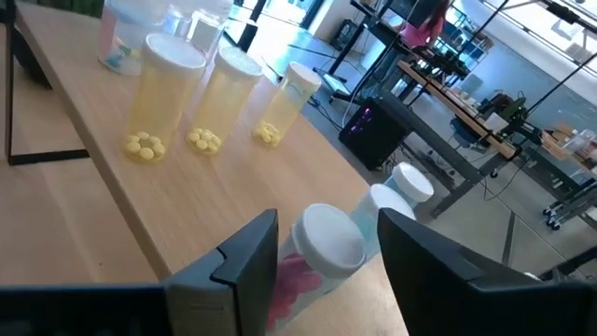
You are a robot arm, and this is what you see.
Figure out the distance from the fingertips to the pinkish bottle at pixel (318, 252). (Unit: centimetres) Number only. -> 1.8
